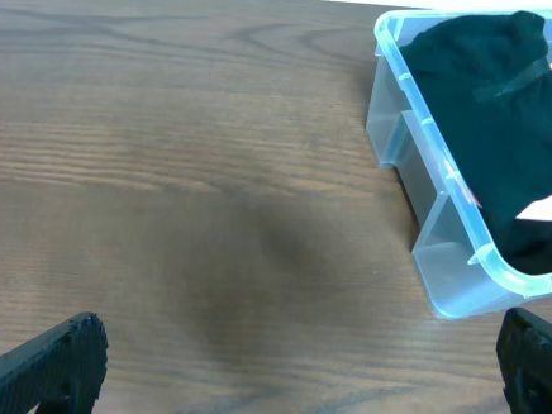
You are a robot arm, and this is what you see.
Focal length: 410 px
the container near (474,285) side relative to gripper (left/right): right
gripper approach distance the container near (474,285): 166 millimeters
jaw tip to the dark cloth near (524,124) distance: 290 millimeters
